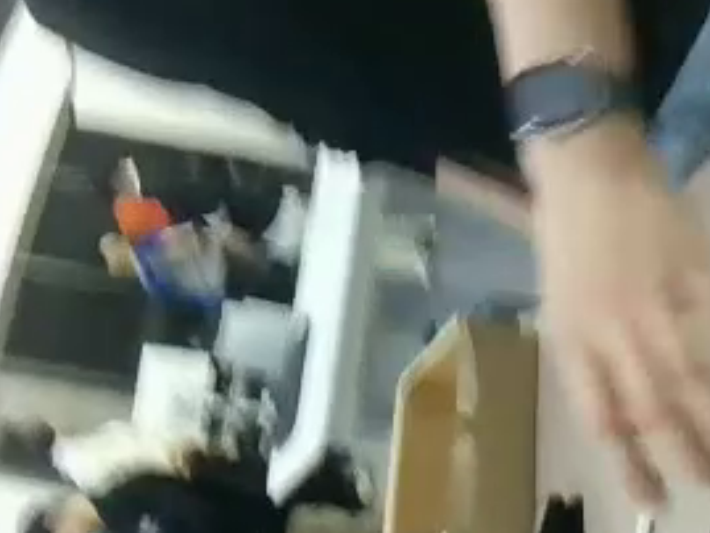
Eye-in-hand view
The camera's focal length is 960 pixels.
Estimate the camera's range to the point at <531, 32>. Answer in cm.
48.6

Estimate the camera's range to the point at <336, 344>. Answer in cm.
214.6

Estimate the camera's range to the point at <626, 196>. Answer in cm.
43.1

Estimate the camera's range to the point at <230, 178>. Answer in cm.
502.5

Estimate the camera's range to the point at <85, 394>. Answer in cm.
529.6

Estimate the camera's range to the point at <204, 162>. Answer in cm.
505.5

